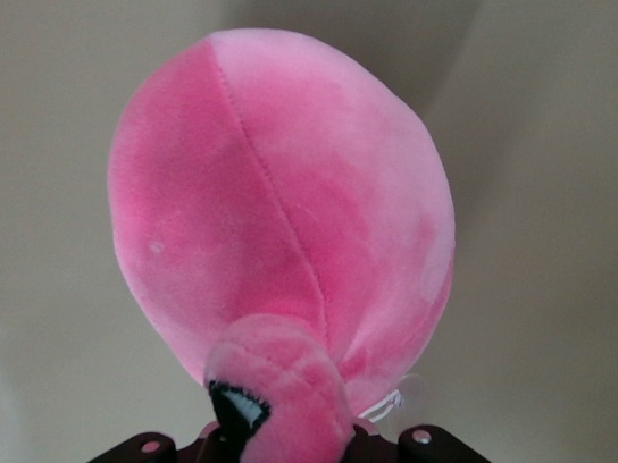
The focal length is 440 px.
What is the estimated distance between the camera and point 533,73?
31.4 centimetres

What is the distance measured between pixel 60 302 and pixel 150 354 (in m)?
0.106

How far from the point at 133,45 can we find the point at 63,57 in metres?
0.049

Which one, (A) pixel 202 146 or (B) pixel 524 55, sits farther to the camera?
(B) pixel 524 55

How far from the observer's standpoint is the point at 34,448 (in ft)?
1.902

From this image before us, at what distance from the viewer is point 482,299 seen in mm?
442

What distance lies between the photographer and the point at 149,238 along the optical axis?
0.499 ft

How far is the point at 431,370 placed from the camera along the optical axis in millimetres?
507

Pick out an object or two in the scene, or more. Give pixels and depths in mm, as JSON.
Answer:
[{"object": "toy", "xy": [284, 232], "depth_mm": 141}]

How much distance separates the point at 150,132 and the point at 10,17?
0.214 m

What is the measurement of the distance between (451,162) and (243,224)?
256mm

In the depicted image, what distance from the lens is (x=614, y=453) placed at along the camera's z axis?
627 mm

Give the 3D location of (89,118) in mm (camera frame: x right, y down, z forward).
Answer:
(-162, -83, 327)

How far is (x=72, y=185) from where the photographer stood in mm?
359

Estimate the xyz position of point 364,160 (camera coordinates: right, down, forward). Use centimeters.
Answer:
(2.0, -2.5, 15.6)

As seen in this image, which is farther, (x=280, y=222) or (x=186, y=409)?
(x=186, y=409)

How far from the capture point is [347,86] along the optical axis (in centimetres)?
16.5

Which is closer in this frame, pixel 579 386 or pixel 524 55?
pixel 524 55
